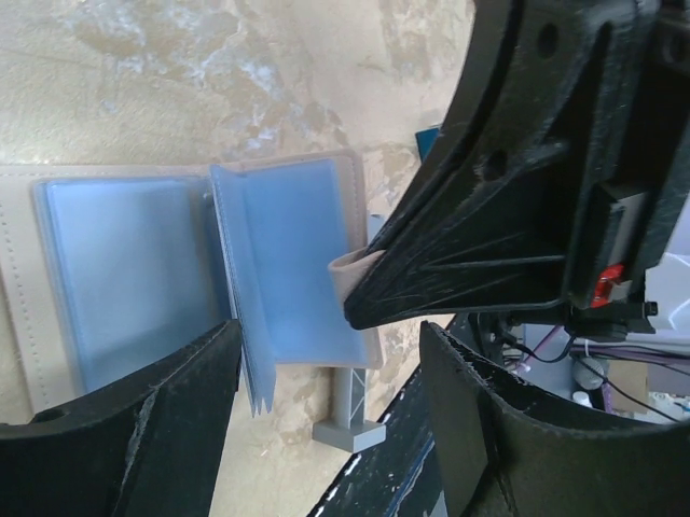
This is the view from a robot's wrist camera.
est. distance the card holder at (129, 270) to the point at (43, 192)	0.04 metres
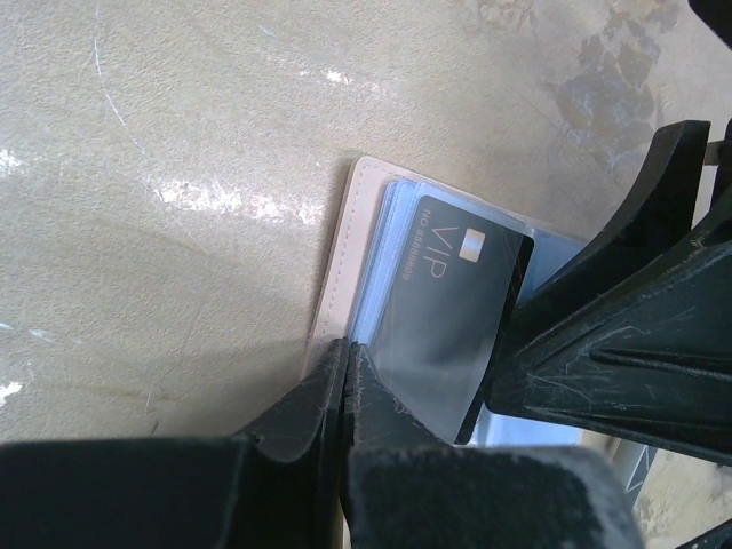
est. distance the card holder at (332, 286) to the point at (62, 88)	0.09 metres
